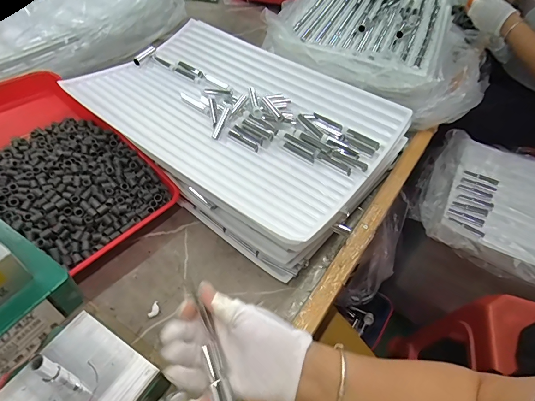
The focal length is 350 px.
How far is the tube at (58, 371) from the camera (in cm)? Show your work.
Opposite edges: (31, 361), (88, 392)
Actual span ≈ 6.0 cm
Span in the image = √((88 − 31)² + (392 − 361)²) = 65 px
Distance from the camera = focal length × actual span ÷ span in the image = 350 × 6.0 ÷ 65 = 32.3 cm
